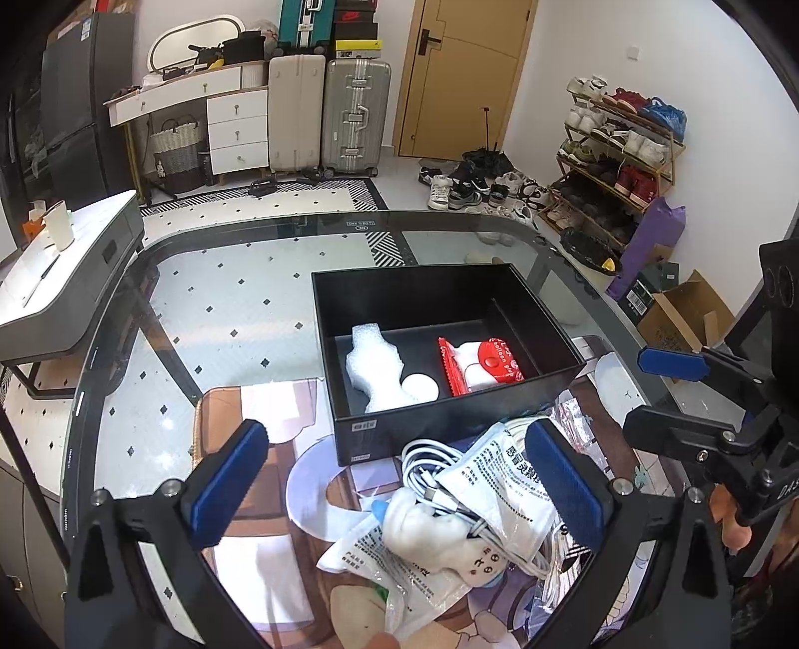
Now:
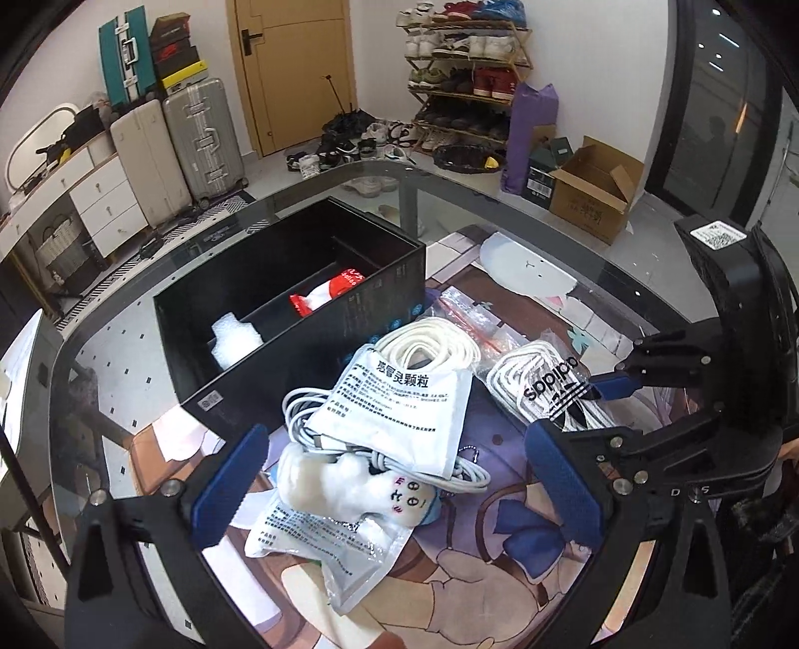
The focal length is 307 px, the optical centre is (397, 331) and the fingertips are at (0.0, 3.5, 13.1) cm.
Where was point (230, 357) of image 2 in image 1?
[364, 372]
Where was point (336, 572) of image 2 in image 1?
[402, 606]
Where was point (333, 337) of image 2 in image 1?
[487, 410]
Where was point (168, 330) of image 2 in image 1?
[320, 317]
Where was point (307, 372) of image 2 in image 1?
[442, 427]
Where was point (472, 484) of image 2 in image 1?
[538, 570]
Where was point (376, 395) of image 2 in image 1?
[498, 474]
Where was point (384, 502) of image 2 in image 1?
[468, 565]
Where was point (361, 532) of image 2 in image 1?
[433, 580]
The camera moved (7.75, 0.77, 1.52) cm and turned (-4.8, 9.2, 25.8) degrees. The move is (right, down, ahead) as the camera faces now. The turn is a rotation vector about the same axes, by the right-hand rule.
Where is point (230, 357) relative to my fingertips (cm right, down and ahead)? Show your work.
Match in image 1: (364, 372)
Lens distortion: too large to triangulate
Estimated depth ≈ 20.1 cm
Right of the camera ≈ -12.3 cm
Down from the camera ≈ 1.9 cm
Offset = (right, down, depth) − fingertips = (-12.3, 1.9, 20.1) − (0.0, 3.5, 13.1) = (-12.3, -1.6, 7.0) cm
Is that point where the fingertips would close? no
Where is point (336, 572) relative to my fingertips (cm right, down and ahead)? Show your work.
Match in image 1: (402, 606)
Lens distortion: too large to triangulate
Estimated depth ≈ 11.9 cm
Right of the camera ≈ -3.1 cm
Down from the camera ≈ 12.3 cm
Offset = (right, down, depth) − fingertips = (-3.1, 12.3, 11.9) − (0.0, 3.5, 13.1) = (-3.1, 8.8, -1.2) cm
Is that point where the fingertips would close? no
